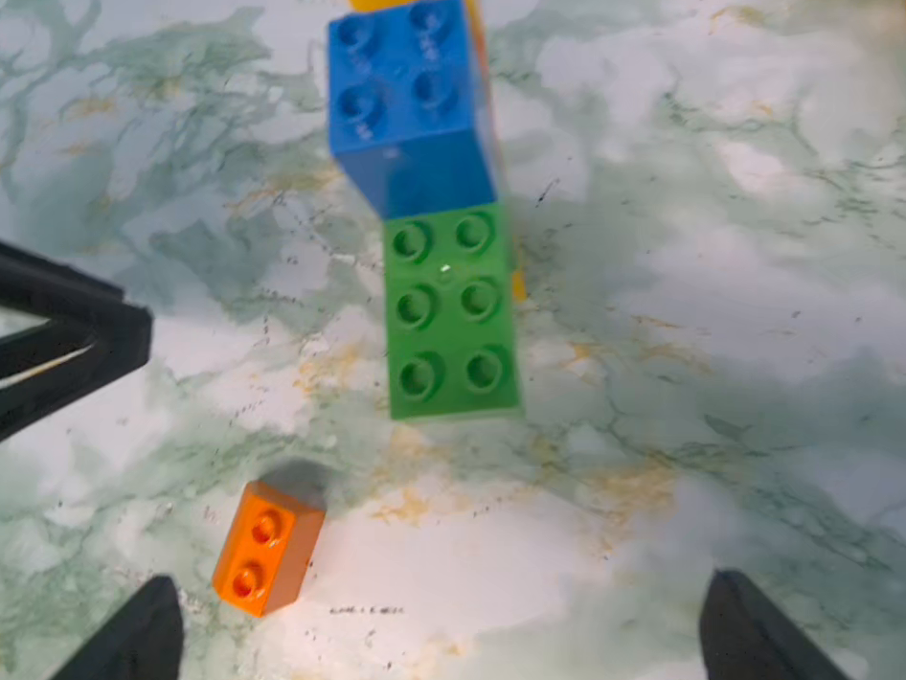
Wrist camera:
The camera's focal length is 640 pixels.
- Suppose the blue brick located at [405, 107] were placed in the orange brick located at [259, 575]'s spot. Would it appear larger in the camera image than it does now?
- no
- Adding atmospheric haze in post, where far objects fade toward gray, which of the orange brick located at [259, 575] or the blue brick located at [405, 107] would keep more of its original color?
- the blue brick
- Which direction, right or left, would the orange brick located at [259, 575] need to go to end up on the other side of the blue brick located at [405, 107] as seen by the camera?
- right
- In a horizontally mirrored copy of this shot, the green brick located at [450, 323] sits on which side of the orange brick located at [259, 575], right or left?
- left
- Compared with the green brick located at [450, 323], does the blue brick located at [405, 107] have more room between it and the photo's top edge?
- no
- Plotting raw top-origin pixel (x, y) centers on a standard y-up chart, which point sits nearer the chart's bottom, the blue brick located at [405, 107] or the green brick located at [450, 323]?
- the blue brick
